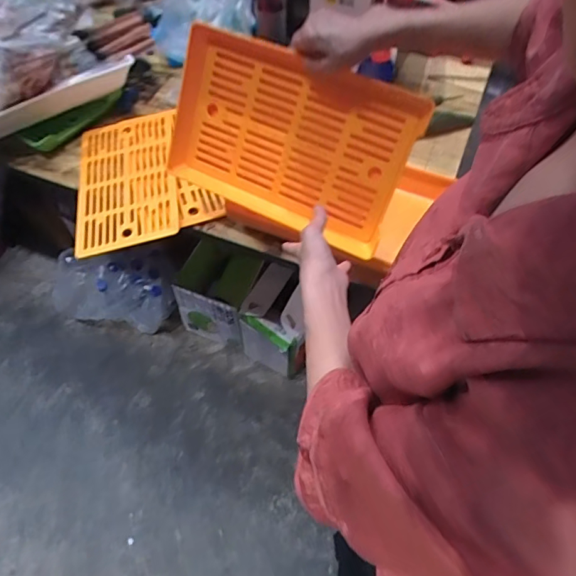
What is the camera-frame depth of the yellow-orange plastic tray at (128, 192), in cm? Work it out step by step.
Opposite edges: (127, 119), (127, 247)
Actual size across the line of sight ≈ 24.2 cm
Apparent size = 247 - 119 = 128 px
Focal length ≈ 460 px
Depth = focal length × actual size / apparent size = 460 × 24.2 / 128 = 87.0 cm
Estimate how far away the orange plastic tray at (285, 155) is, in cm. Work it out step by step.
Opposite edges: (181, 87), (399, 179)
Actual size across the line of sight ≈ 32.7 cm
Apparent size = √((399 - 181)² + (179 - 87)²) = 237 px
Depth = focal length × actual size / apparent size = 460 × 32.7 / 237 = 63.5 cm
